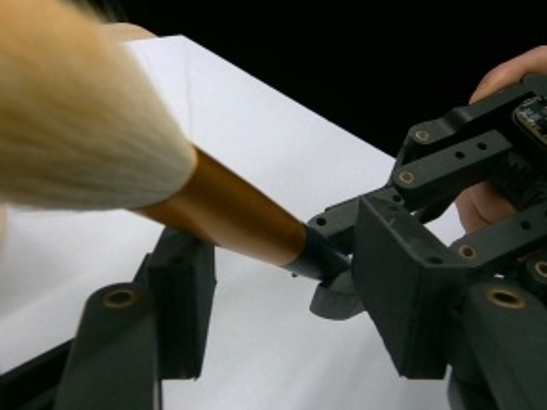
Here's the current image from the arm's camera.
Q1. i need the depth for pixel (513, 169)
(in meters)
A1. 0.154 m

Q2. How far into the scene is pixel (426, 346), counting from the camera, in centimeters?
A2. 7.6 cm

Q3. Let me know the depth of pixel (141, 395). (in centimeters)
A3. 5.0 cm

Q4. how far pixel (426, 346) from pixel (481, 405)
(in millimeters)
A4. 12 mm

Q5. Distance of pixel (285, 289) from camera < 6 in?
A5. nope

